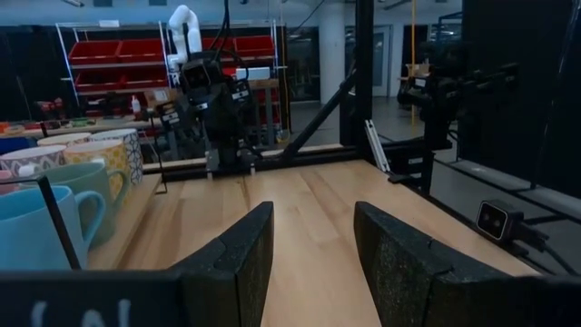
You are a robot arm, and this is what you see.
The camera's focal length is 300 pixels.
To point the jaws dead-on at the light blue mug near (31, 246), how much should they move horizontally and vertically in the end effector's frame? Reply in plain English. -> The horizontal and vertical correction to target the light blue mug near (31, 246) is 0.25 m to the left and 0.10 m down.
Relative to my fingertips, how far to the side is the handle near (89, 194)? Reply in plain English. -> Measured sideways from the fingers, the position of the handle near (89, 194) is 0.25 m to the left.
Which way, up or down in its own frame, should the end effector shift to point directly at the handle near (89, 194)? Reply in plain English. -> To aim directly at the handle near (89, 194), the end effector must shift, in its own frame, down.
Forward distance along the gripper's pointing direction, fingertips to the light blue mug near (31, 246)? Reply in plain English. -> Along where the gripper points, the separation between its tips and the light blue mug near (31, 246) is 0.13 m.
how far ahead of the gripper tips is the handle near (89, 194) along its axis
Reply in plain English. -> Only counting the approach direction, the handle near (89, 194) is forward of the fingertip plane by 0.21 m.
